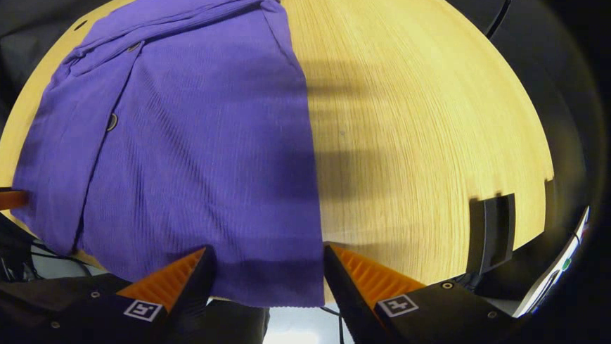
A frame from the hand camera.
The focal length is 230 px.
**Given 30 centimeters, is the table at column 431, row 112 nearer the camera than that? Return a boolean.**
True

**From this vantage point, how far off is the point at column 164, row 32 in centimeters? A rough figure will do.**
About 18 centimeters

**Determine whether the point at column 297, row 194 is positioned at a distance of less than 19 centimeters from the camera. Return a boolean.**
True

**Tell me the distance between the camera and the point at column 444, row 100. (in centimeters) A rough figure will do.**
About 19 centimeters

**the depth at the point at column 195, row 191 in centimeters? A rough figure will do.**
About 15 centimeters

